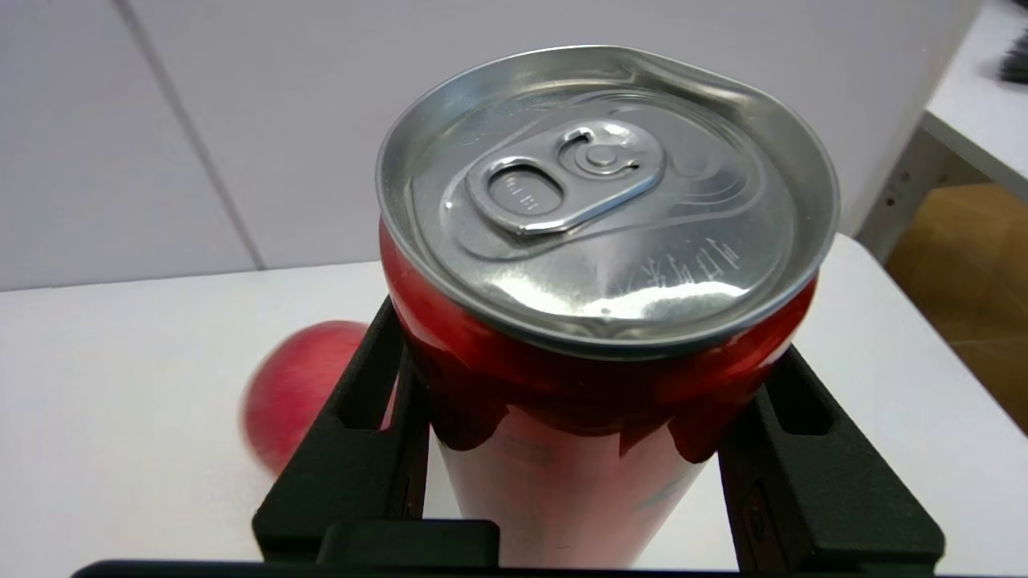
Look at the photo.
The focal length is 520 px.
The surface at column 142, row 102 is 0.129m above the table.
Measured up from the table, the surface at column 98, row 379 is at 0.000m.
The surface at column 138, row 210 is 0.060m above the table.
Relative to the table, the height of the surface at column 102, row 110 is 0.126m.
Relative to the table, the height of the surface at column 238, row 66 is 0.145m.
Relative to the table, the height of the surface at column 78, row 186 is 0.081m.
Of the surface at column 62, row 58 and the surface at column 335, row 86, the surface at column 335, row 86 is lower.
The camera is 0.242m above the table.
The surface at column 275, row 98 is 0.126m above the table.
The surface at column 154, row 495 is 0.000m above the table.
